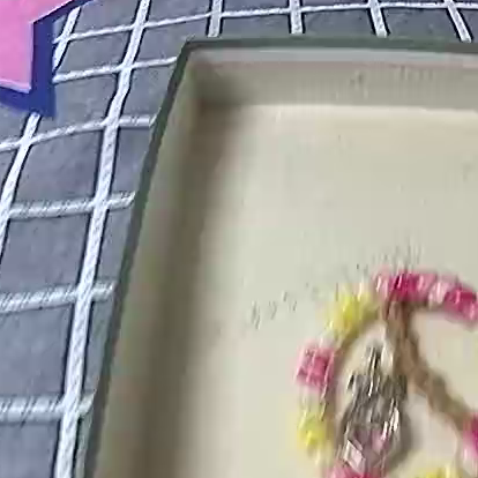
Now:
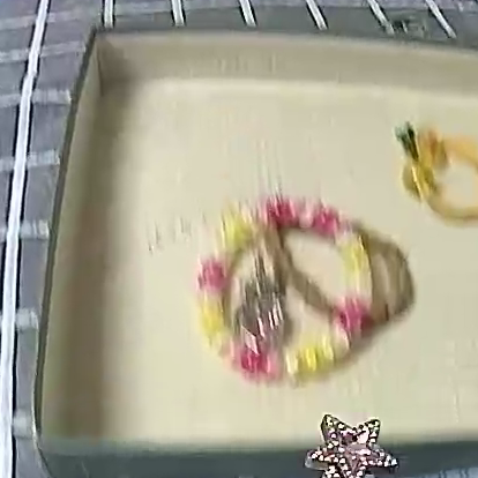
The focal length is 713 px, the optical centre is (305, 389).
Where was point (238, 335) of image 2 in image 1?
[343, 450]
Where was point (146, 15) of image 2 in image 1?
[259, 22]
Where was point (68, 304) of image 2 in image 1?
[138, 403]
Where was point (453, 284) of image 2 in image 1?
out of view
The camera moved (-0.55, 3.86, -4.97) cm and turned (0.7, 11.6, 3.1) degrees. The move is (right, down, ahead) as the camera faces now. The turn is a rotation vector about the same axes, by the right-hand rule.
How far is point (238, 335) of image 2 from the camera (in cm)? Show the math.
Match in image 1: (343, 450)
Lens distortion: small
With the camera's turn undone = (343, 450) rotated by (-0.7, -11.6, -3.1) degrees = (201, 461)
Disparity in y = 461 − 335 = 126 px
Pixels from centre = 461 − 389 = 72 px
Depth = (focal length × move down − pixels from centre × move ahead) ÷ disparity = (713 × 3.86 − 72 × (-4.97)) ÷ 126 = (2752.18 − (-357.84)) ÷ 126 = 3110.02 ÷ 126 = 24.7 cm
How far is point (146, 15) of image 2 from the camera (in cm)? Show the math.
Match in image 1: (259, 22)
Lens distortion: too large to triangulate
Estimated depth ≈ 35.5 cm
